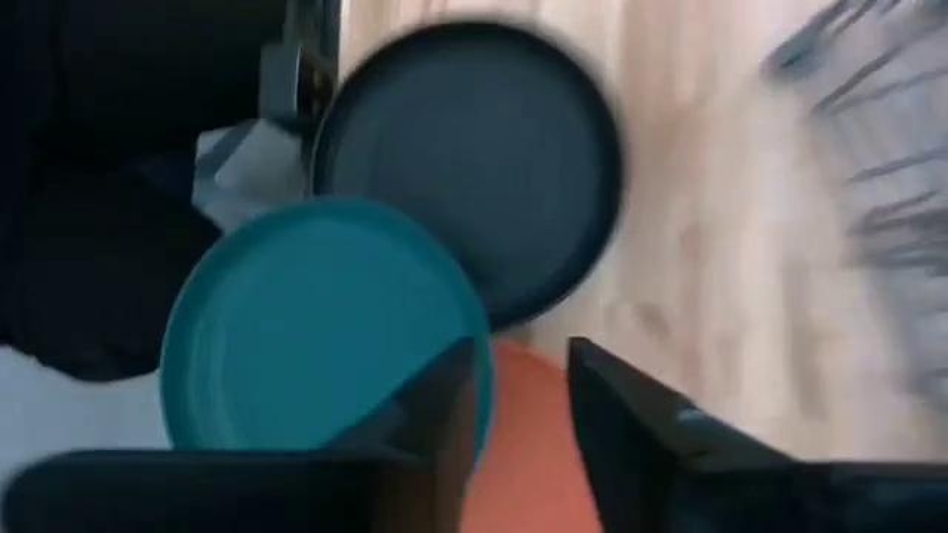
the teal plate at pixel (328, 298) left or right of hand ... Left.
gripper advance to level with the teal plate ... 0.156 m.
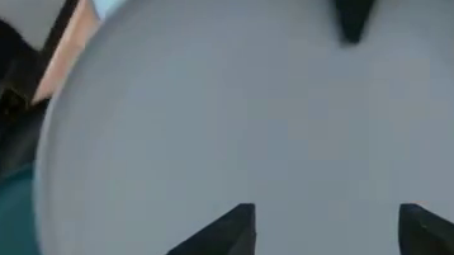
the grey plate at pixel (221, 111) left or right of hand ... Left.
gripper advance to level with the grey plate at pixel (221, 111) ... 0.122 m.
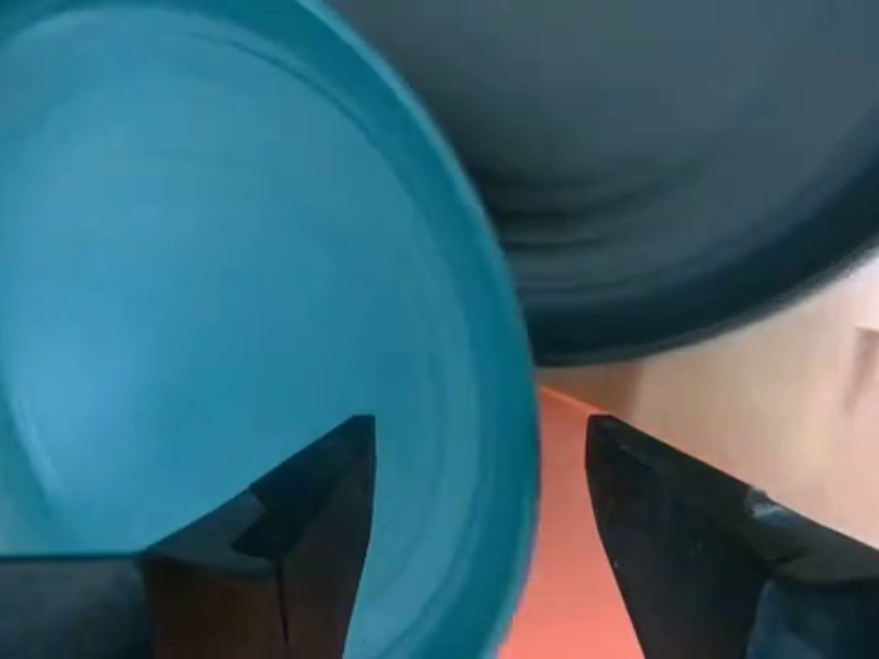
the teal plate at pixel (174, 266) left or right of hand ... Left.
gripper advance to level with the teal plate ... 0.046 m.
